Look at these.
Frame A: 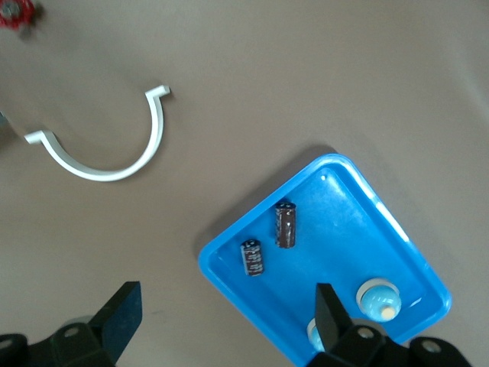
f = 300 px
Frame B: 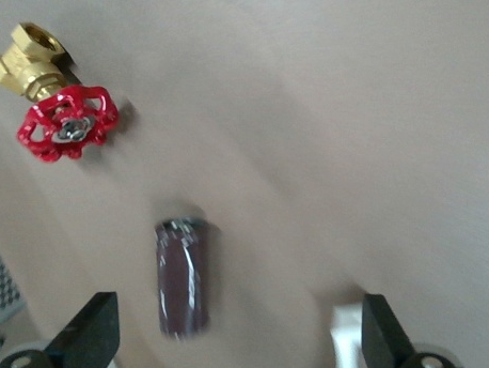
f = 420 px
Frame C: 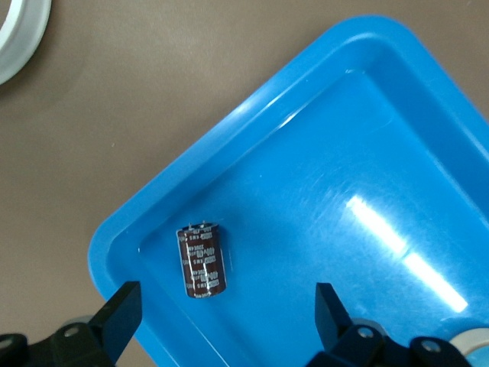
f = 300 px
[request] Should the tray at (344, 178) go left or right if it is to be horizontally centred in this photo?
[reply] left
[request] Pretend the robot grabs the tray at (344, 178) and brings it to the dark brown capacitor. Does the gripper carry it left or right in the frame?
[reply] left
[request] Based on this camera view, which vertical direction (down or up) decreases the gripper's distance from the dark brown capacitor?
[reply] up
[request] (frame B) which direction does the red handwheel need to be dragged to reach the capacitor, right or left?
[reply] right
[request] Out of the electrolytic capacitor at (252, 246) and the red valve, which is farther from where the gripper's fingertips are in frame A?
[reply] red valve
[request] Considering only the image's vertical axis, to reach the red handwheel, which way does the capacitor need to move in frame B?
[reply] up
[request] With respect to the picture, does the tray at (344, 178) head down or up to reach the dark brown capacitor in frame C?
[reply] down
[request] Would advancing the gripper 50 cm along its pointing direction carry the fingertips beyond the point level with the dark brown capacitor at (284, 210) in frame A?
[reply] Yep
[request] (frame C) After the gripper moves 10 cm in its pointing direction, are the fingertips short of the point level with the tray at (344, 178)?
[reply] Nope
